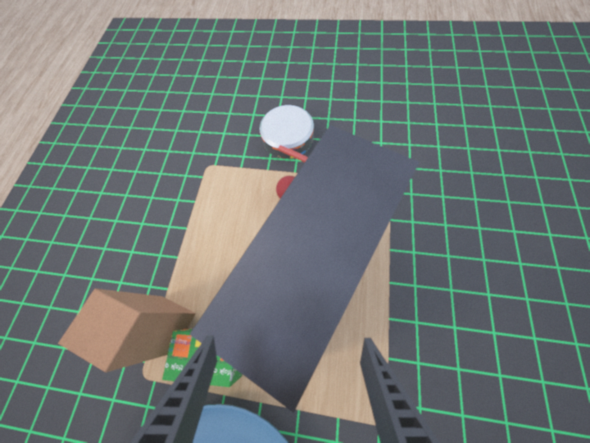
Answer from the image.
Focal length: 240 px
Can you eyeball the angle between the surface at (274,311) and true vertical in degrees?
90 degrees.

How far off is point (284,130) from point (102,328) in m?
0.324 meters.

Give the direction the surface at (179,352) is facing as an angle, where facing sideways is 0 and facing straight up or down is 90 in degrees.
90 degrees.

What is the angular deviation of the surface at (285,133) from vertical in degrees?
90 degrees.

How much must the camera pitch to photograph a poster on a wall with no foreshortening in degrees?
69 degrees.

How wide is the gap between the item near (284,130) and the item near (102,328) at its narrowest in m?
0.258 meters.

